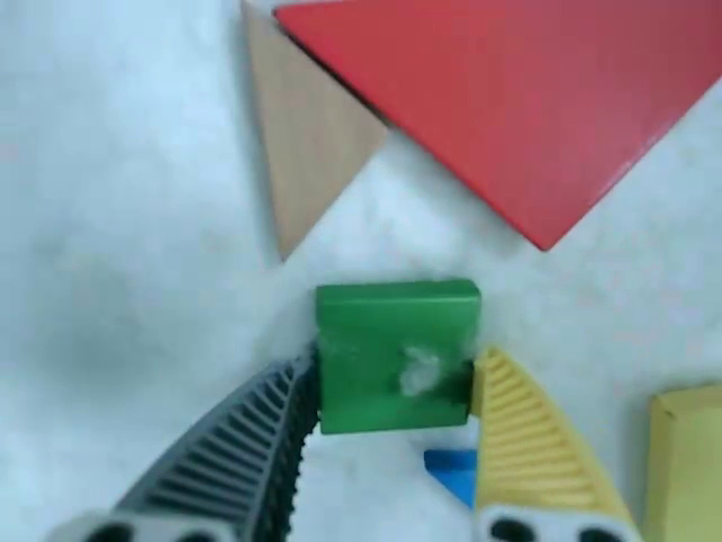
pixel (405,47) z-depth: 4 inches
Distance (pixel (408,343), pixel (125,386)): 3 inches
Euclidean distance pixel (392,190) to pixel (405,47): 1 inch
